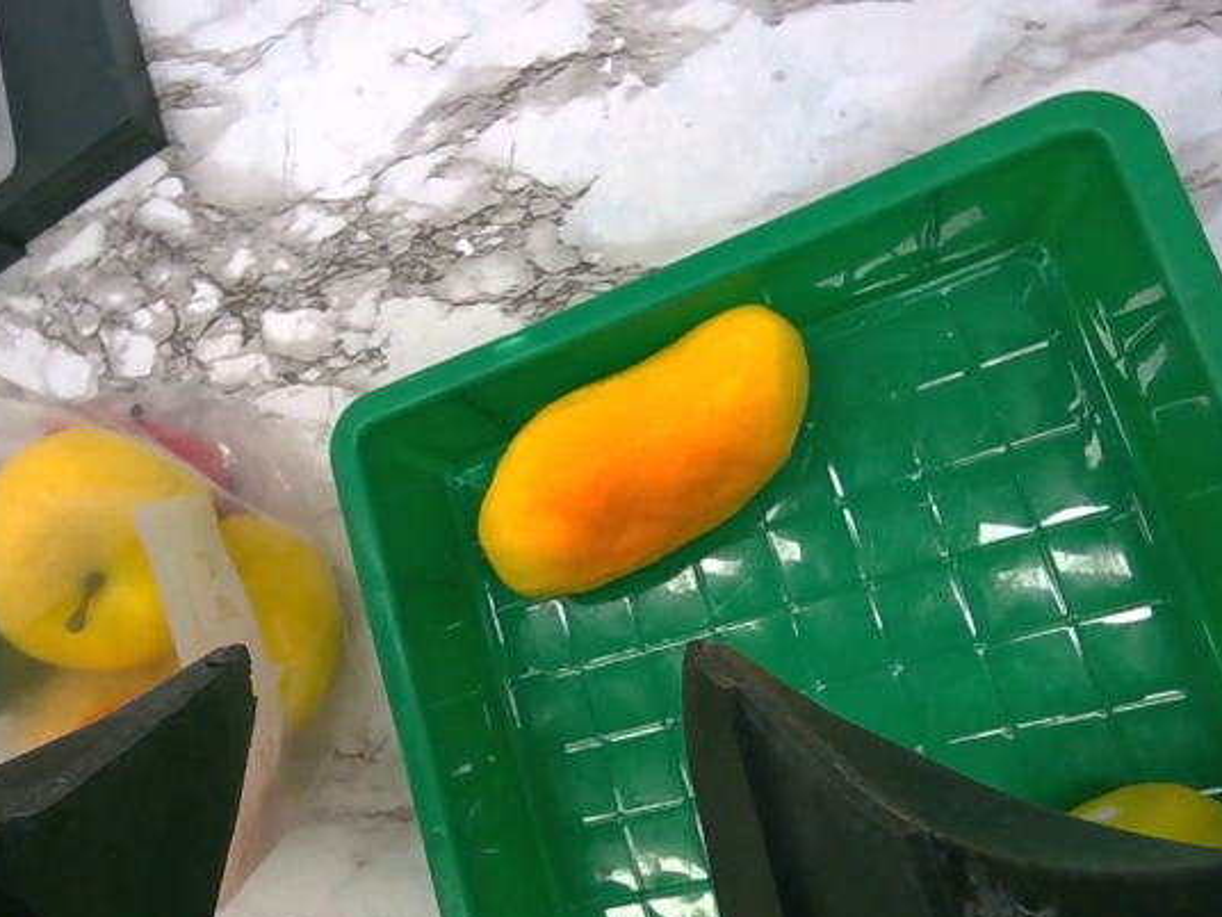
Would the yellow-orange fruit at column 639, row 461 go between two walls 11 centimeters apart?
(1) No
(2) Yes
(2) Yes
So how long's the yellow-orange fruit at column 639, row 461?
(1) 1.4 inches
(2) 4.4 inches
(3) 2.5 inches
(2) 4.4 inches
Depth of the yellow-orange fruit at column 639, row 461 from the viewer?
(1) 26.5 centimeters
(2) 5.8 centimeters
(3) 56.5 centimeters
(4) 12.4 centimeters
(1) 26.5 centimeters
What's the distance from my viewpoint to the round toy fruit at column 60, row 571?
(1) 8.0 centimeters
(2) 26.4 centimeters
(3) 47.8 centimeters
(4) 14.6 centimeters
(2) 26.4 centimeters
